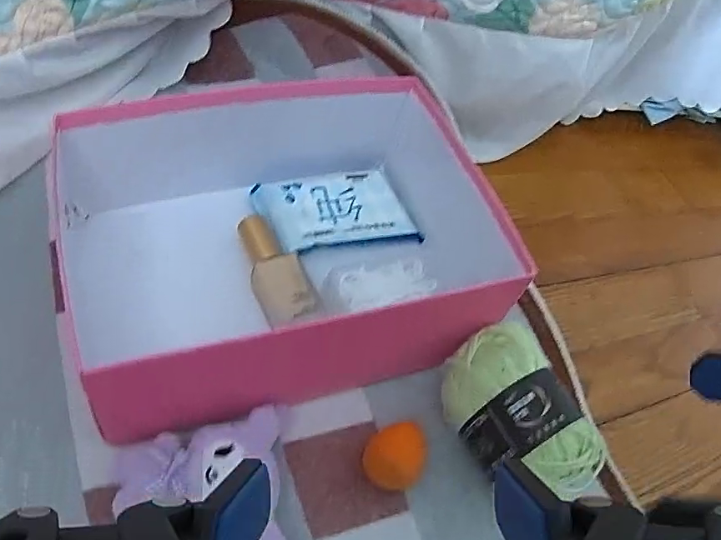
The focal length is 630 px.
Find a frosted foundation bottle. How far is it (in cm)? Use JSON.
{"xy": [279, 281], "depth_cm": 43.9}
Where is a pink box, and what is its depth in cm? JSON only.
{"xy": [186, 357], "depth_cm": 31.2}
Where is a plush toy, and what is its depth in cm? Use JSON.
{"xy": [163, 466], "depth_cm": 34.9}
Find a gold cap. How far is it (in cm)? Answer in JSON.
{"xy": [260, 243], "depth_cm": 46.1}
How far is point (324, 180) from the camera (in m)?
0.51
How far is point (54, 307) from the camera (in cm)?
41.9
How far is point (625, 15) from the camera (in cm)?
47.4
